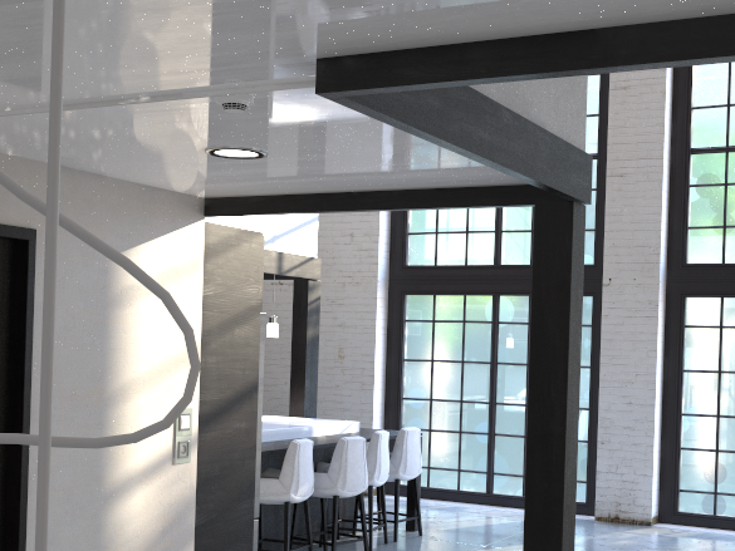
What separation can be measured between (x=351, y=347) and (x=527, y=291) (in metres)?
2.02

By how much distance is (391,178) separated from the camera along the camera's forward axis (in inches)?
177

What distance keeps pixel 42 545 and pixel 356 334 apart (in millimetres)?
11723

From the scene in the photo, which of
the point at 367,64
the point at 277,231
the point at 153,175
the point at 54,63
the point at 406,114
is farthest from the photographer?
the point at 277,231

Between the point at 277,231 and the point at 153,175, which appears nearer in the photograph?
the point at 153,175

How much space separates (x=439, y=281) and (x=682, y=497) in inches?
132

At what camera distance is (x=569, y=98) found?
4.28 metres

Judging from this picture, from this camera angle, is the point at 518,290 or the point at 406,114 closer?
the point at 406,114

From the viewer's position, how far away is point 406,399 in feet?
39.7

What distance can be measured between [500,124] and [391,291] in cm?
865

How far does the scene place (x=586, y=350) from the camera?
11.2m

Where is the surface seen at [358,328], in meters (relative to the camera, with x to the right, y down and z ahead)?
(-0.10, 0.58, 12.09)

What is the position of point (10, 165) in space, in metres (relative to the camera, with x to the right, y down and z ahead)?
(-1.34, -0.41, 4.23)

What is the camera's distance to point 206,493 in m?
5.41

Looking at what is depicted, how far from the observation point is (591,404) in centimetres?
1106

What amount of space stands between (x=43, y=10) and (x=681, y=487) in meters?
9.43

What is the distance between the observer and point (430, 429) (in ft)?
39.1

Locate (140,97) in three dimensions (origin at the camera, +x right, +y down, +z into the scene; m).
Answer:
(-0.64, -0.50, 3.16)

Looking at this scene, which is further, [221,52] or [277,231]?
[277,231]

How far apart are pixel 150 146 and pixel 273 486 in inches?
163

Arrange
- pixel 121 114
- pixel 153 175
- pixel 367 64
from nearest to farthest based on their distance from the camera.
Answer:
pixel 367 64 < pixel 121 114 < pixel 153 175

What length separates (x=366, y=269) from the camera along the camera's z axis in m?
12.1

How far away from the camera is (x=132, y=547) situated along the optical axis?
481 centimetres
